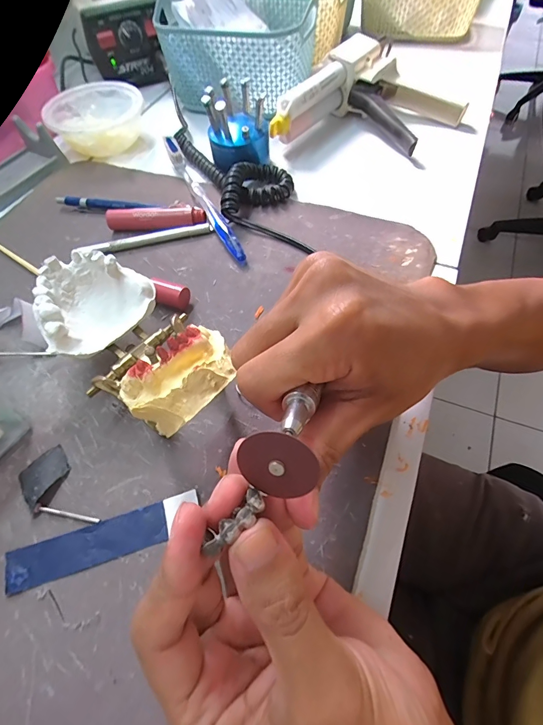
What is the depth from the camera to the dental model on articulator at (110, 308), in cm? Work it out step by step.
Opposite edges: (38, 269), (212, 400)
Actual size across the line of sight ≈ 12.2 cm
Size in the image = √((212 − 38)² + (400 − 269)²) = 218 px
Focal length ≈ 370 px
Distance from the camera = focal length × actual size / size in the image = 370 × 12.2 / 218 = 20.7 cm
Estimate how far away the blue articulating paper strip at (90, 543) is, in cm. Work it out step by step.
Opposite edges: (4, 568), (198, 503)
Actual size across the line of sight ≈ 11.0 cm
Size in the image = √((198 − 4)² + (568 − 503)²) = 205 px
Distance from the camera = focal length × actual size / size in the image = 370 × 11.0 / 205 = 19.9 cm
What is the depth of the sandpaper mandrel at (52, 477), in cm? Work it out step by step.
Opposite edges: (51, 448), (91, 524)
Actual size across the line of sight ≈ 5.0 cm
Size in the image = √((91 − 51)² + (524 − 448)²) = 86 px
Distance from the camera = focal length × actual size / size in the image = 370 × 5.0 / 86 = 21.5 cm
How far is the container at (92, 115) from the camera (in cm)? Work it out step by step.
Opposite edges: (41, 117), (141, 117)
Actual size across the line of sight ≈ 11.2 cm
Size in the image = 141 − 41 = 100 px
Distance from the camera = focal length × actual size / size in the image = 370 × 11.2 / 100 = 41.4 cm
